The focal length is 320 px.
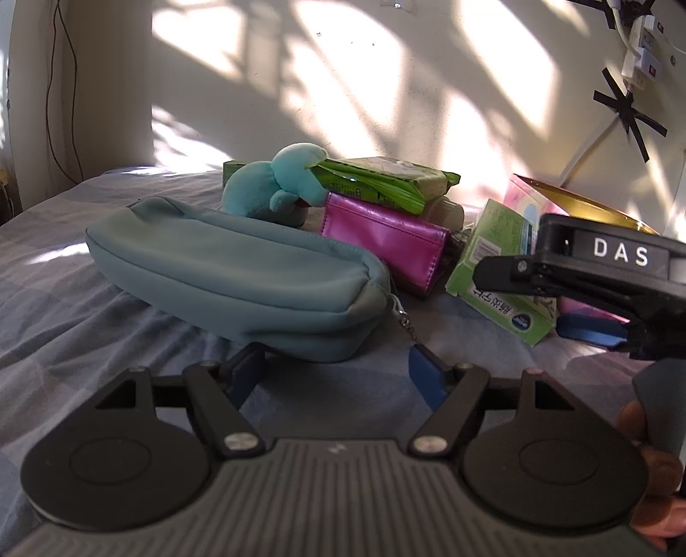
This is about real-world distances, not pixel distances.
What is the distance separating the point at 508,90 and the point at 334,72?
0.855ft

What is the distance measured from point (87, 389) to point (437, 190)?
276 millimetres

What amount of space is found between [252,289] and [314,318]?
0.035m

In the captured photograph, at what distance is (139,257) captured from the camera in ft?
0.555

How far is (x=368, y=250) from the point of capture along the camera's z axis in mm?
229

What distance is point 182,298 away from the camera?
15.7cm

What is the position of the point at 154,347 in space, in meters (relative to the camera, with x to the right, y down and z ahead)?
(-0.099, 0.039, 0.153)

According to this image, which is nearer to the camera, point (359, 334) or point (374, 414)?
point (374, 414)

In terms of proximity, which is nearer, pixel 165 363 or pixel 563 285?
pixel 563 285

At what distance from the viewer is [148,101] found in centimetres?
41.4

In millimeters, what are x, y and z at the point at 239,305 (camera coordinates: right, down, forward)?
(-45, 14, 148)

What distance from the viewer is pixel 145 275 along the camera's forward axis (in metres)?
0.162

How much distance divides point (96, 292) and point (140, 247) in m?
0.055

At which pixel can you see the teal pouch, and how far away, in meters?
[231,274], 0.167 meters

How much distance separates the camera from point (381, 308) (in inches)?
6.79

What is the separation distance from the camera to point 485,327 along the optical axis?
0.198m

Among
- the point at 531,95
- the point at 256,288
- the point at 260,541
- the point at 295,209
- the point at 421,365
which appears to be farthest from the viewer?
the point at 531,95

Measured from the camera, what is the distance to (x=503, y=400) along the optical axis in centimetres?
8.6

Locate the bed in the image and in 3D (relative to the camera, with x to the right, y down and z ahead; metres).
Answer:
[64, 274], at (-0.223, -0.001, 0.194)
